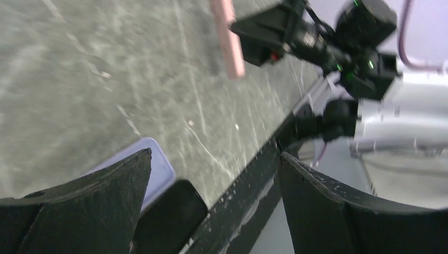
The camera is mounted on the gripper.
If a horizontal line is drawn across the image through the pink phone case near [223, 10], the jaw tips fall below it.
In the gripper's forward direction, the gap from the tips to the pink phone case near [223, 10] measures 25 cm.
